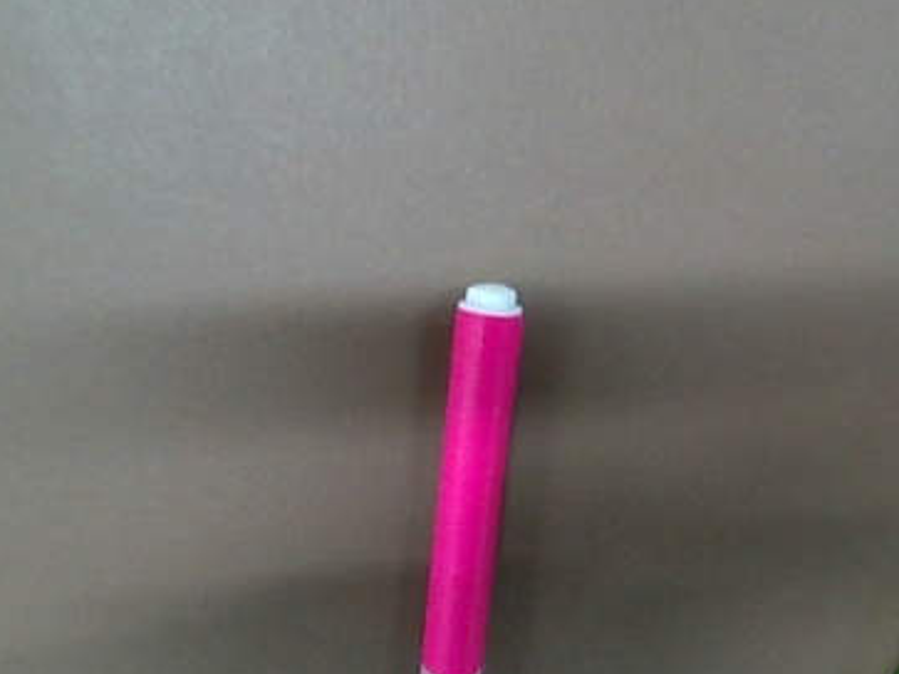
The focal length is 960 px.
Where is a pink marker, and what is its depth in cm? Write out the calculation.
Location: (486, 348)
Endpoints: (435, 542), (494, 548)
Size in pixels = √((494 - 435)² + (548 - 542)²) = 59 px
Physical size ≈ 1.4 cm
Distance from the camera = focal length · physical size / size in pixels = 960 · 1.4 / 59 = 22.8 cm
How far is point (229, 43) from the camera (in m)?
0.21
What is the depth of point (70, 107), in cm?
20.9
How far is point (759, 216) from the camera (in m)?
0.24
